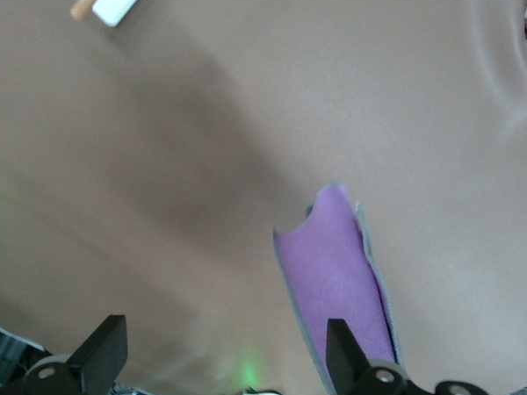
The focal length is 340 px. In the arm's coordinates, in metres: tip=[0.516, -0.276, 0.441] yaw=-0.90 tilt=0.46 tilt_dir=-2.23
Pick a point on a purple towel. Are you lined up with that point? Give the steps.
Purple towel: at (325, 257)
Spot straight below the gripper: (206, 106)
Offset right in the image ~ 0.084 m
Offset up in the image ~ -0.039 m
Image right, in the arm's axes = (cos(yaw), sin(yaw)) = (cos(-0.90), sin(-0.90)) = (0.622, -0.783)
Image up, in the arm's axes = (-sin(yaw), cos(yaw)) = (0.783, 0.622)
Move = offset right * image right + offset up * image up = 0.084 * (0.622, -0.783) + (-0.039) * (0.783, 0.622) = (0.022, -0.090) m
New position = tip + move = (0.516, -0.276) + (0.022, -0.090) = (0.538, -0.366) m
Length of the move = sqrt(0.022**2 + (-0.090)**2) = 0.093 m
Lined up (within 0.02 m)? 0.093 >= 0.02, so no
